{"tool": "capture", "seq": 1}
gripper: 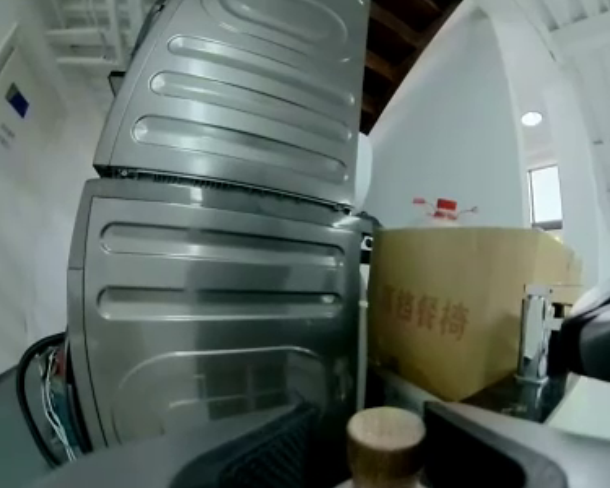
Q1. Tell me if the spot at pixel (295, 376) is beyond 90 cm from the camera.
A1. no

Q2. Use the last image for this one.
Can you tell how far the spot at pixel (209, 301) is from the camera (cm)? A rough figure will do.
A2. 38 cm or so.

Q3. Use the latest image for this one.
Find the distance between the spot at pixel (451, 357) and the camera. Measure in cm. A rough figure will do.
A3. Approximately 45 cm.

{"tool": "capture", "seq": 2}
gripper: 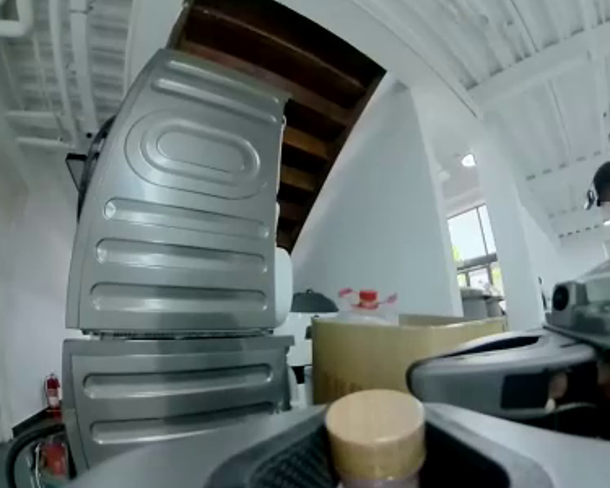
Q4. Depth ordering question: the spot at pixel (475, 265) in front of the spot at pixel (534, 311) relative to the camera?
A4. no

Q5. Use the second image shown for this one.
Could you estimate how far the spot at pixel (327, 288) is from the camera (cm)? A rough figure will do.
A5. 186 cm, roughly.

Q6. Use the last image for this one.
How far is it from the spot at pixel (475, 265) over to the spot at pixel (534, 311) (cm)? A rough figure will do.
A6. 339 cm or so.

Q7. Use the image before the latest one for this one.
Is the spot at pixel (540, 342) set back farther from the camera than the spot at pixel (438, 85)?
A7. no

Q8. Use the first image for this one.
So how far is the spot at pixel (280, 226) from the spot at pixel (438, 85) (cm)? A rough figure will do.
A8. Best guess: 154 cm.

